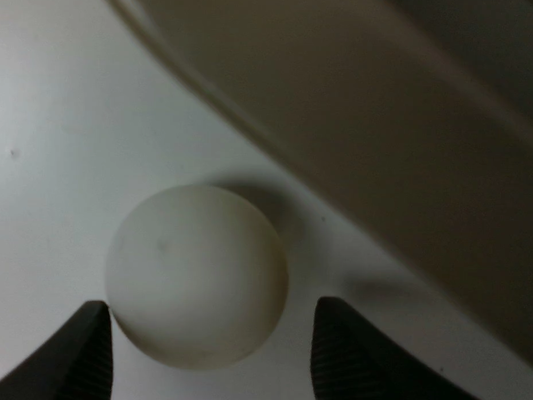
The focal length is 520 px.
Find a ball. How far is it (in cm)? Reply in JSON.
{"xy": [197, 270], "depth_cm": 10.2}
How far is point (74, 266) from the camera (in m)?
0.132
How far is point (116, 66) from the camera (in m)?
0.124
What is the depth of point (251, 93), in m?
0.124
